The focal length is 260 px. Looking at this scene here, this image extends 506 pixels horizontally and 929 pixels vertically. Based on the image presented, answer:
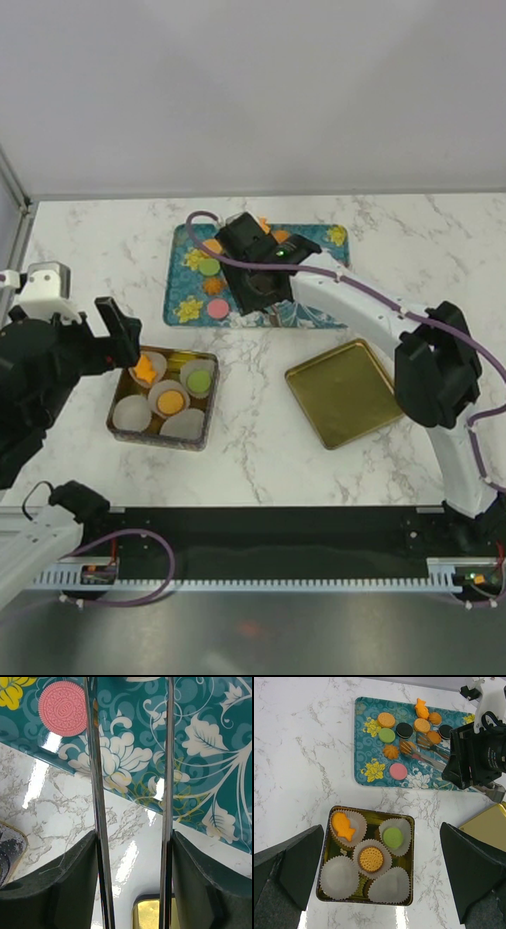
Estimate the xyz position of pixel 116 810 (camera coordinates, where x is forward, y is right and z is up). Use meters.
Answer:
(0.251, -0.009, -0.007)

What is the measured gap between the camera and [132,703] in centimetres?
22.1

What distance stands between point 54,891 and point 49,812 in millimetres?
188

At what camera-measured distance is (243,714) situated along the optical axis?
8.82 inches

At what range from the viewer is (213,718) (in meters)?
0.225

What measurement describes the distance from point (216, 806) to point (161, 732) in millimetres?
90

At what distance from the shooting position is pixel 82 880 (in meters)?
0.101

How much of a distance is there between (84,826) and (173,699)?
0.142m

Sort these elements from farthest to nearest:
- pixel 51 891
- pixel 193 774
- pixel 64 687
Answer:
pixel 193 774
pixel 64 687
pixel 51 891

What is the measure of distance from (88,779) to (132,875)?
0.110 meters

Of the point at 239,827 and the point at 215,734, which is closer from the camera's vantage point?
the point at 215,734

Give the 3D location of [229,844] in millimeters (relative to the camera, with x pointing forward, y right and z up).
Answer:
(244, 100, -40)

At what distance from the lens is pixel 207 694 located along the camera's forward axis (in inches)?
8.64

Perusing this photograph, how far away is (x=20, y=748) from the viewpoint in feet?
0.714

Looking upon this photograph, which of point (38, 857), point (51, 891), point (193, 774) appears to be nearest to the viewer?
point (51, 891)

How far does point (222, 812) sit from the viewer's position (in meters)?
0.249

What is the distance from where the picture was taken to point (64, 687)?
0.698ft

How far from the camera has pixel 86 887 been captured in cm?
10.9

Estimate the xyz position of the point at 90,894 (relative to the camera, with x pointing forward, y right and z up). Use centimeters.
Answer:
(12.0, -1.6, -4.2)

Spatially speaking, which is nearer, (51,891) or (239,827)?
(51,891)

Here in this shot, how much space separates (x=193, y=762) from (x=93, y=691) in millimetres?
108

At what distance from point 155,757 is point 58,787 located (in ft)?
0.309

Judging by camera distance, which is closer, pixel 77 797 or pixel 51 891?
pixel 51 891
